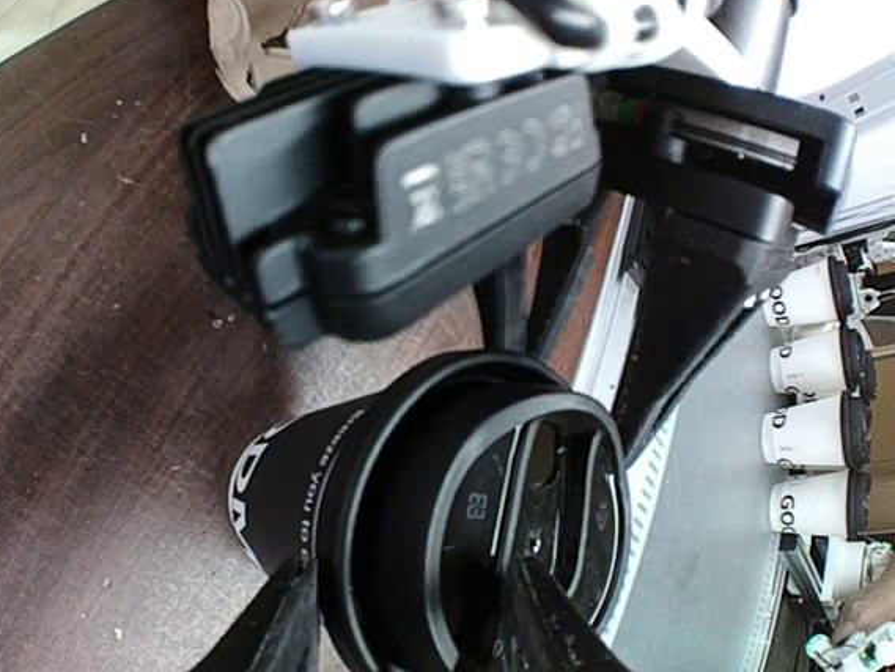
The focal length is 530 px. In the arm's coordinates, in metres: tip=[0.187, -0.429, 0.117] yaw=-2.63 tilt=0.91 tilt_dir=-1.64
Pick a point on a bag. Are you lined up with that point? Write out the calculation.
Bag: pixel (11, 2)
Spot straight below the gripper: (411, 584)
Gap right in the picture ≈ -0.119 m
Gap up in the picture ≈ 0.155 m
Picture right, in the arm's axes = (cos(yaw), sin(yaw)) = (cos(-2.63), sin(-2.63)) = (-0.872, -0.490)
Picture up, in the arm's axes = (-sin(yaw), cos(yaw)) = (0.490, -0.872)
Move = gap right × picture right + gap up × picture up = -0.119 × (-0.872, -0.490) + 0.155 × (0.490, -0.872) = (0.180, -0.077) m
Target = tip + move = (0.187, -0.429) + (0.180, -0.077) = (0.367, -0.506) m
Distance to move = √(0.180² + (-0.077)²) = 0.196 m
Lined up (within 0.02 m)? 0.196 ≥ 0.02, so no
